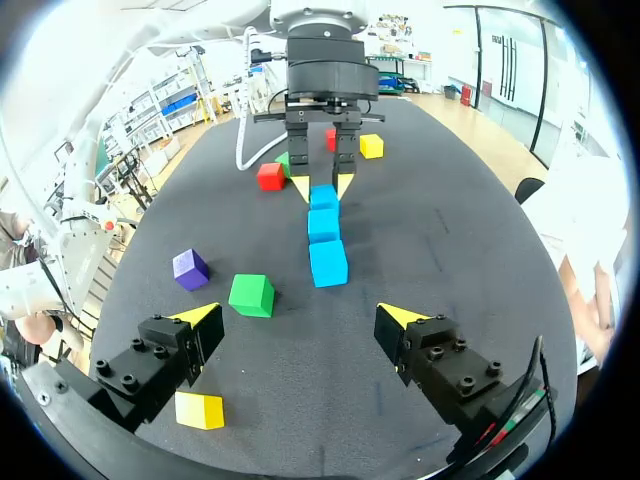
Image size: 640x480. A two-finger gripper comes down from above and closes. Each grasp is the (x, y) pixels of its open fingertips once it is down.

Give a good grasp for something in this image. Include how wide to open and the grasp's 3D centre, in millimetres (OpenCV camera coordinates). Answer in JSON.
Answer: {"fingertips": [[302, 272], [356, 265]], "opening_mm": 52, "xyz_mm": [22, 34, 195]}

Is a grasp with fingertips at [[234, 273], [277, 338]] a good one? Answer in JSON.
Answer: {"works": true}

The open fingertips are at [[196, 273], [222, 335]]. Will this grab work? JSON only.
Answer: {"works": false, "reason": "misses"}

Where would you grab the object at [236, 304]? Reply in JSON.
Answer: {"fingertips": [[229, 294], [288, 299]]}

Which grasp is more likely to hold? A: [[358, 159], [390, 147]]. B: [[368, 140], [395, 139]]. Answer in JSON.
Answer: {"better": "A", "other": "misses"}

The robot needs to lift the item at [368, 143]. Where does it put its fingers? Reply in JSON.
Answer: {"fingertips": [[356, 151], [385, 149]]}

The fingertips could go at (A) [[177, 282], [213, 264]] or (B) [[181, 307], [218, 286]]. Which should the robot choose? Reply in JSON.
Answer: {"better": "A", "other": "misses"}

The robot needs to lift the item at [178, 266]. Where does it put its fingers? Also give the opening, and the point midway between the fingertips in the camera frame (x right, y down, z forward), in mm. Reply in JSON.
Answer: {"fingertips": [[171, 289], [220, 261]], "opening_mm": 72, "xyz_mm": [-125, 49, 212]}

